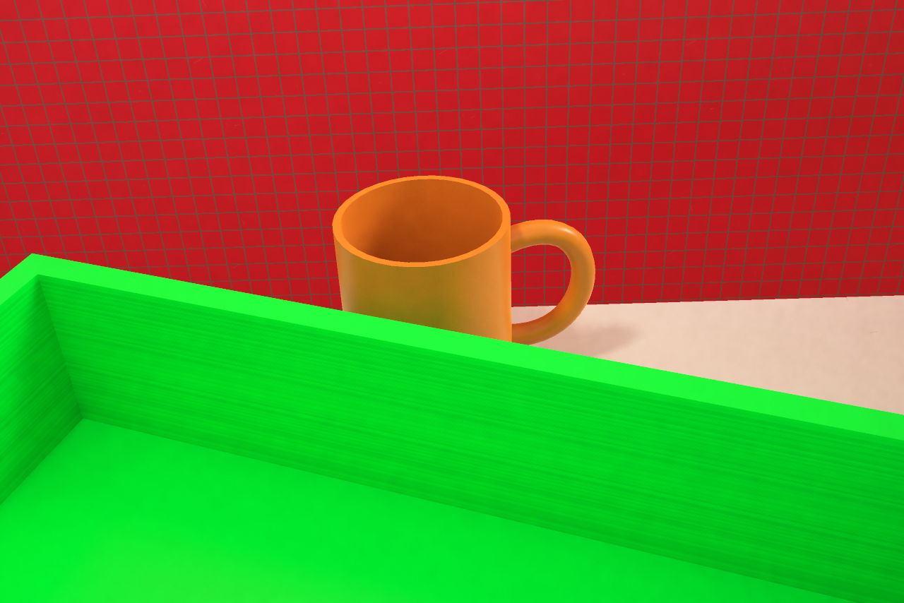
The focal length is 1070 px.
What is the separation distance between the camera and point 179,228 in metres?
0.747

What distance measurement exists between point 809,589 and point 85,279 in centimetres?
27.9

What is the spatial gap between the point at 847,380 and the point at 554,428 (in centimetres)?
16.2

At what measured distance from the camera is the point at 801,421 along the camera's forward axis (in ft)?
1.051

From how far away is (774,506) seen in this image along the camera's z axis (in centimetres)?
34.2

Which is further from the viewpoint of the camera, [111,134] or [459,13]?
[111,134]

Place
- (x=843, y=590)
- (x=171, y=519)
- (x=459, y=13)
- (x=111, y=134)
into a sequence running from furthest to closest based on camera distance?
(x=111, y=134) > (x=459, y=13) > (x=171, y=519) > (x=843, y=590)

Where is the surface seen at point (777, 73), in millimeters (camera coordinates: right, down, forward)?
(206, -145, 679)

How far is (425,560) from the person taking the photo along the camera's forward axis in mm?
375

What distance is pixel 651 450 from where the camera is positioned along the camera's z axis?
347mm

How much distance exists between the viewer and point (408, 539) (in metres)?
0.383

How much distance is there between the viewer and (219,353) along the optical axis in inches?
15.50

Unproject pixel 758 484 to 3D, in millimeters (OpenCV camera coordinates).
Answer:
(97, 58, 340)

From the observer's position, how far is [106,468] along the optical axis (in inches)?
16.54

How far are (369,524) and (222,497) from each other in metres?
0.059

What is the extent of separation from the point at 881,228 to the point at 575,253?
40.2 centimetres

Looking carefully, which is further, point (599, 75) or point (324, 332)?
point (599, 75)

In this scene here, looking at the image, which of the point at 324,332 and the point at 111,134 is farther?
the point at 111,134

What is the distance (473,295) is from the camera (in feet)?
1.299

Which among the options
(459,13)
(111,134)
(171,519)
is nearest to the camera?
(171,519)

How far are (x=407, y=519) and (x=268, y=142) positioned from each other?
38.2cm

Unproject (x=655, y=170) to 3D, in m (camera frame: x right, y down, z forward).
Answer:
(0.136, -0.088, 0.719)

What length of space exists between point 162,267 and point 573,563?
0.480 m
